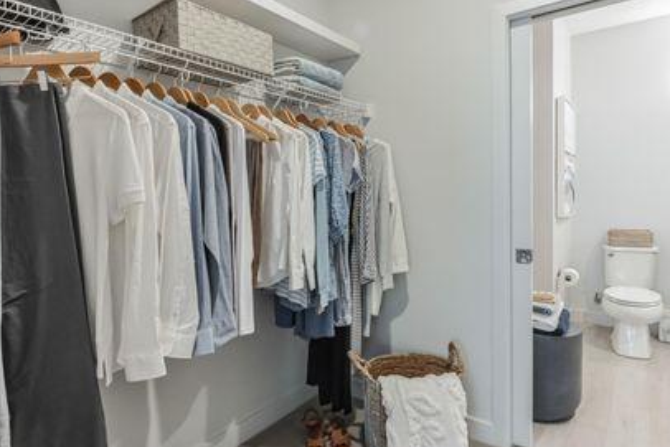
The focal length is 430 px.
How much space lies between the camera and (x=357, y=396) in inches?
99.0

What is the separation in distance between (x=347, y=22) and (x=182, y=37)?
127cm

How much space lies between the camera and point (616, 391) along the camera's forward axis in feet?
8.64

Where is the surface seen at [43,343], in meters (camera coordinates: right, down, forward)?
(-0.63, 0.26, 0.96)

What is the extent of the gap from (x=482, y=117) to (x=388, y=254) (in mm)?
782

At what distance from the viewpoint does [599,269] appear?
149 inches

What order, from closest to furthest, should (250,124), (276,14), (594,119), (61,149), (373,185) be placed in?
(61,149) → (250,124) → (276,14) → (373,185) → (594,119)

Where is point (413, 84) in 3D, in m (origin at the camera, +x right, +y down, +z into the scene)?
(0.40, -0.71, 2.17)

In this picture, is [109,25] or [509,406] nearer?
[109,25]

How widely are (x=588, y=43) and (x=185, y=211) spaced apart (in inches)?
157

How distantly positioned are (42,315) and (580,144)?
165 inches

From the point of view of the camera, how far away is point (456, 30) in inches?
79.3

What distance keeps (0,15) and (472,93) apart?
1772 mm

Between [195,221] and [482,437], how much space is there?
5.63 feet

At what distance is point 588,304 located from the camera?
12.5 feet

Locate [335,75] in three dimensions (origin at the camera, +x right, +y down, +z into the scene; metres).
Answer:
(0.00, -0.75, 2.13)

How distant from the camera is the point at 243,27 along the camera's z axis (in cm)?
162

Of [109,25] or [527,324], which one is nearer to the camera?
[109,25]

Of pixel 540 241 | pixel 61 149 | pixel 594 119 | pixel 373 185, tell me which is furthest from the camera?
pixel 594 119

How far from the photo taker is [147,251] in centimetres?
112

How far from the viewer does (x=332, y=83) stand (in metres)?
2.12

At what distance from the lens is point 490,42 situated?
191 cm

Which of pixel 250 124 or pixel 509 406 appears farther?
pixel 509 406
